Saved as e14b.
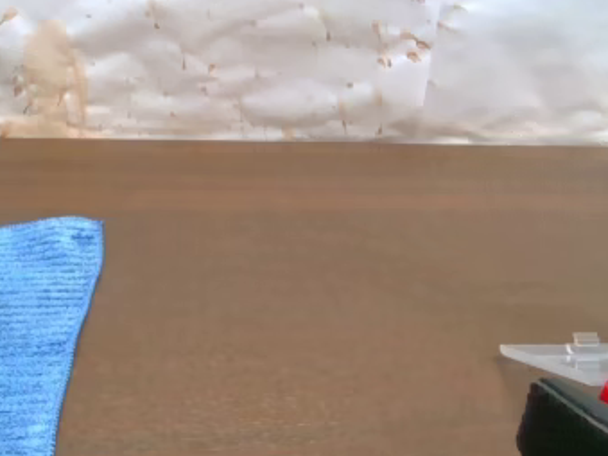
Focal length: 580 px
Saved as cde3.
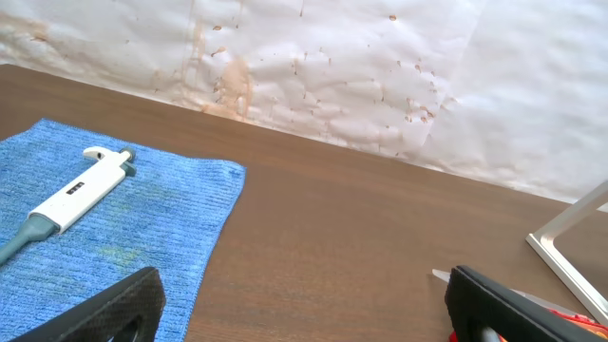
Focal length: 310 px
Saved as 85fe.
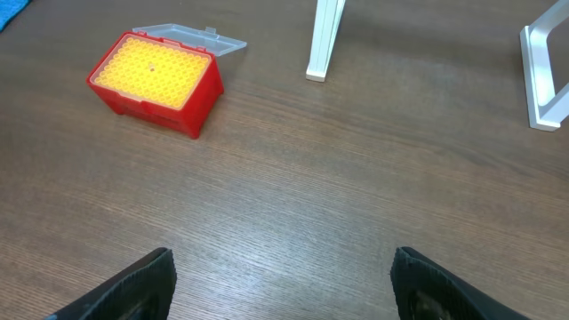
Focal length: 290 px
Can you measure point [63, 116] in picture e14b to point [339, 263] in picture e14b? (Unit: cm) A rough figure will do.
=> 33
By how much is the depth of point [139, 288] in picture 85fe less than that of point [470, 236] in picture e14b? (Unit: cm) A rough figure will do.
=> 42
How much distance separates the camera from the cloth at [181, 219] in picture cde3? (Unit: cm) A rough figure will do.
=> 34
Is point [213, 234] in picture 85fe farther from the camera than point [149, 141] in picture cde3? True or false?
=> False.
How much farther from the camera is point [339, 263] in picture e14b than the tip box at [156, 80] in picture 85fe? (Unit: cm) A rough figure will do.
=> 13
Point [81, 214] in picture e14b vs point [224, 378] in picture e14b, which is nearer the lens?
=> point [224, 378] in picture e14b
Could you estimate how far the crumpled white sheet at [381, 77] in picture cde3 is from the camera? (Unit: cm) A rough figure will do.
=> 57
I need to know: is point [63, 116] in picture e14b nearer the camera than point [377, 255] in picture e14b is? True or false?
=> False.
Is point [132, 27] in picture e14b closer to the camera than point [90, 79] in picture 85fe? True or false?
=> False.
